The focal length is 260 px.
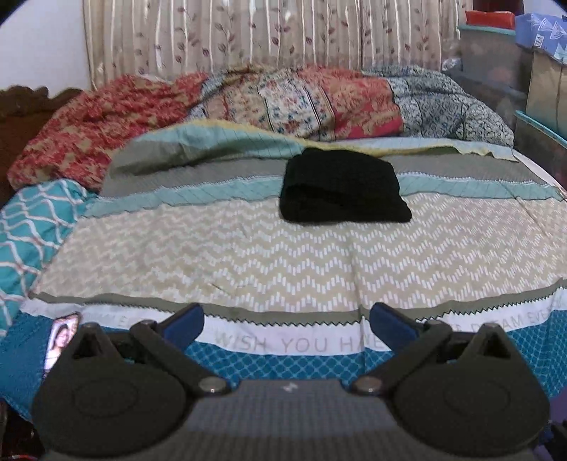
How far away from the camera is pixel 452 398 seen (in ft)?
0.155

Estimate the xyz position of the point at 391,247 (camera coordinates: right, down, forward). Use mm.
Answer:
(159, 5, 395)

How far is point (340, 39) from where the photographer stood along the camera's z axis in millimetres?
1038

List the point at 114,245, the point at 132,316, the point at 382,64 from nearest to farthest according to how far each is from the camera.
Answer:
the point at 132,316 < the point at 114,245 < the point at 382,64

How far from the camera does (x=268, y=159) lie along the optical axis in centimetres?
65.0

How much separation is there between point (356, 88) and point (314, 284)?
627mm

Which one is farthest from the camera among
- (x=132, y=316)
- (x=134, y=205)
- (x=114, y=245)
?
(x=134, y=205)

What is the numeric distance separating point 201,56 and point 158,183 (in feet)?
2.809

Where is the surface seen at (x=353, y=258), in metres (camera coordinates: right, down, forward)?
(0.093, 0.021, 0.383)

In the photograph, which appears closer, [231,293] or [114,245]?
[231,293]

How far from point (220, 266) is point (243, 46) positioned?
3.895ft

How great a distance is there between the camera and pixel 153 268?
1.250 ft

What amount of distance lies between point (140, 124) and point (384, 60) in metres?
1.243

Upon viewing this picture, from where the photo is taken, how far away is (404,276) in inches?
13.63

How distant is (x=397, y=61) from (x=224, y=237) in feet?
4.580

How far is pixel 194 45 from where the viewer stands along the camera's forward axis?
97.6cm

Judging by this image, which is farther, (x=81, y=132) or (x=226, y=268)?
(x=81, y=132)

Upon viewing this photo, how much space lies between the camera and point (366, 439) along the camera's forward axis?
4.1cm

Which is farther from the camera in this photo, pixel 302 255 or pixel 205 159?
pixel 205 159

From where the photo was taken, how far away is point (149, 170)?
0.683 meters

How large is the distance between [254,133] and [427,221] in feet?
1.557

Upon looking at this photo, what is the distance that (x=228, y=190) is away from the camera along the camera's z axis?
56.5 centimetres

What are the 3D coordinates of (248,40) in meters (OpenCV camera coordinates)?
(-0.200, -0.987, 0.991)
